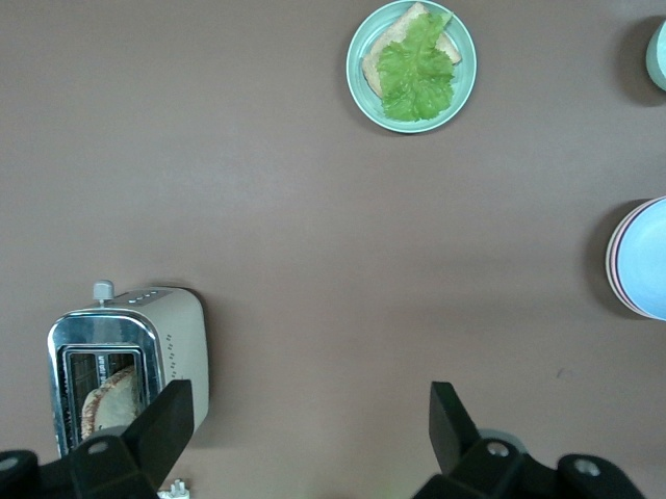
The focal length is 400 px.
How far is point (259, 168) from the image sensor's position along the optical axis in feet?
2.178

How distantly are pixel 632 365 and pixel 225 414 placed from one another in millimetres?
704

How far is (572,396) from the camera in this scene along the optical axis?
68.4 cm

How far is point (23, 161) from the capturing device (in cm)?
67.5

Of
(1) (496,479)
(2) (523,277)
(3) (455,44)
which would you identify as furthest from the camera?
(2) (523,277)

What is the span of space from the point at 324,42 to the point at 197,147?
0.267 metres

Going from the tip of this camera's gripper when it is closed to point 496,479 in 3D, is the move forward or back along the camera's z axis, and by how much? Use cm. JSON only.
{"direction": "back", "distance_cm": 7.2}

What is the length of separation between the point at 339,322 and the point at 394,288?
110mm

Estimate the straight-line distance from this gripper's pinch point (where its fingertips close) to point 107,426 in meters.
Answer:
0.464

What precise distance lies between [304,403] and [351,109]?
19.83 inches

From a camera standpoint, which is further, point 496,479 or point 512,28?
point 512,28

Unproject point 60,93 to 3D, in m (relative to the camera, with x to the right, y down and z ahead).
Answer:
(-0.456, -0.267, 0.662)

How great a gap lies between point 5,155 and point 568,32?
941 mm

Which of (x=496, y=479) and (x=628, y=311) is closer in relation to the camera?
(x=496, y=479)

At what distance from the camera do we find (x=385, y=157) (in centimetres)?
65.6

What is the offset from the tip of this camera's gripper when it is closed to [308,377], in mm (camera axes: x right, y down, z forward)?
(-38, 152, 532)

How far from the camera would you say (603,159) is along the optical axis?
0.646 meters

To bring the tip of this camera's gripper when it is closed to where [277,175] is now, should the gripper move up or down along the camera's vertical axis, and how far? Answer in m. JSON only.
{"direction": "up", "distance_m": 0.192}

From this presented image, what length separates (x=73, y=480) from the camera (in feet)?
0.313

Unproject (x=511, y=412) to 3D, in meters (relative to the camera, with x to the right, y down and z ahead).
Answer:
(0.302, 0.273, 0.690)

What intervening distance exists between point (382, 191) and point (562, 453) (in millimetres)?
551

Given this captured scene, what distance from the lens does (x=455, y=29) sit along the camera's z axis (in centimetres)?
61.5

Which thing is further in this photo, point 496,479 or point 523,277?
point 523,277

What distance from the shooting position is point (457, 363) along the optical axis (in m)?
0.684

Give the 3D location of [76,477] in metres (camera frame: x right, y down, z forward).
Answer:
(-0.061, 0.053, 0.094)

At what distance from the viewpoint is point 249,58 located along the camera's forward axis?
0.647 m

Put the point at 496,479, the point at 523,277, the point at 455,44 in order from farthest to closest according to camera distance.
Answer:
the point at 523,277 → the point at 455,44 → the point at 496,479
